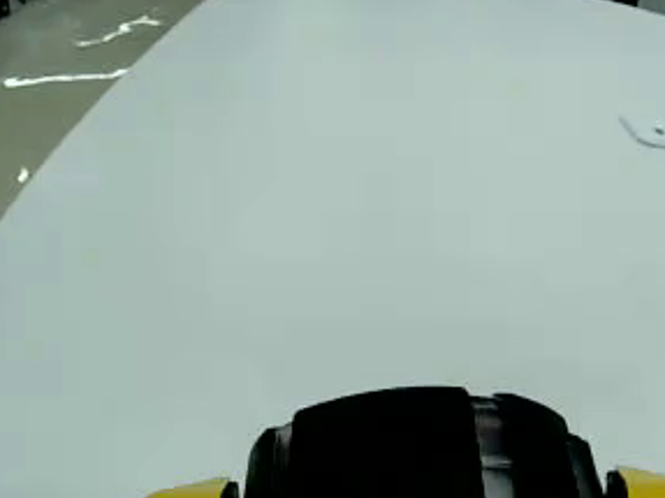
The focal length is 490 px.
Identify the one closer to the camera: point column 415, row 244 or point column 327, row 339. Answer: point column 327, row 339
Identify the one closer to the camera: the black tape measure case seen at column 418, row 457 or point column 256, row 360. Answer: the black tape measure case seen at column 418, row 457
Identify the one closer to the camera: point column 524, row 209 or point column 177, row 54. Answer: point column 524, row 209
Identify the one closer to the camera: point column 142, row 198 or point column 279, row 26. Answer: point column 142, row 198
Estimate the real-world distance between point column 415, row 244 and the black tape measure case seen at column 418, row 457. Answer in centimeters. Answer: 17.5 centimetres
